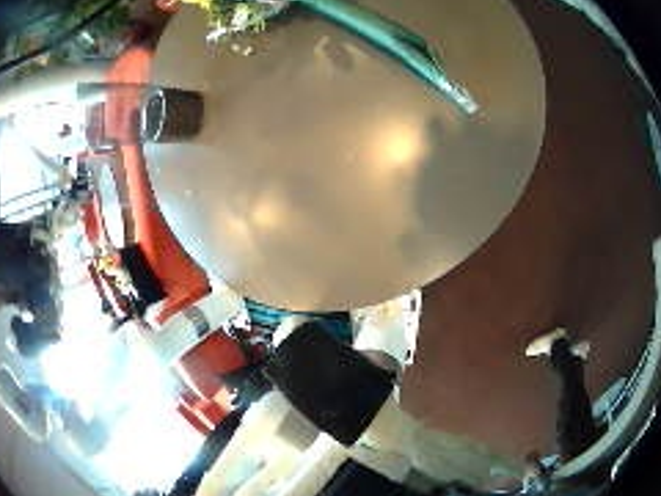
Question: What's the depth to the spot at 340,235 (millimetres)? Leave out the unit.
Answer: 308

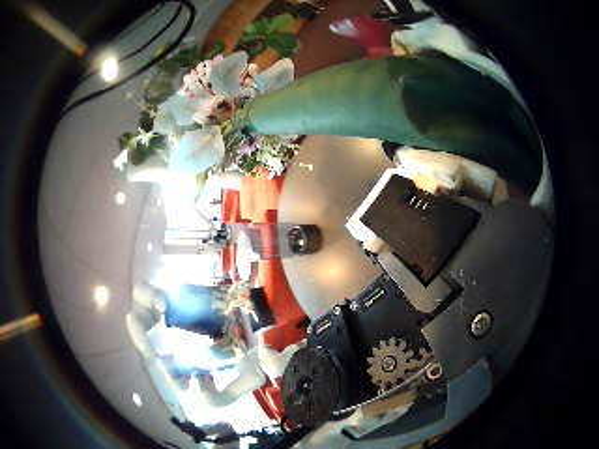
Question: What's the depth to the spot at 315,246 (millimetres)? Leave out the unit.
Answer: 498

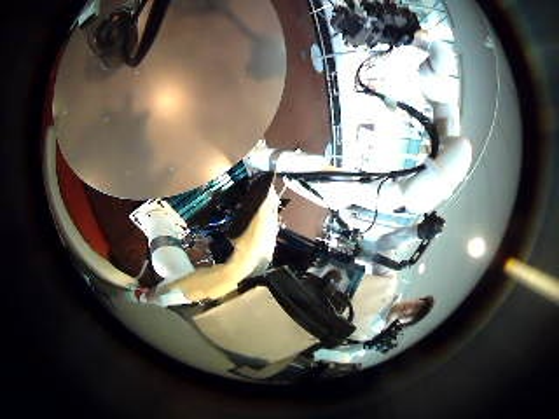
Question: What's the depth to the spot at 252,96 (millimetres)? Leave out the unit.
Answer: 440

